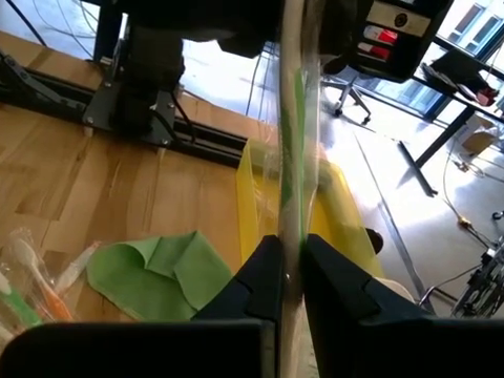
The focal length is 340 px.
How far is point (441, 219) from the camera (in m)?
2.665
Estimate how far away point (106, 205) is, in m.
0.423
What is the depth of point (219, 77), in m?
2.676
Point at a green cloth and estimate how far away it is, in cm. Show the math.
Location: (162, 276)
Endpoints: (94, 289), (229, 270)
Size in pixels = sqrt((229 - 94)**2 + (289 - 270)**2) = 136 px
True size ~ 15.0 cm
Depth = focal length * true size / size in pixels = 340 * 15.0 / 136 = 37.5 cm
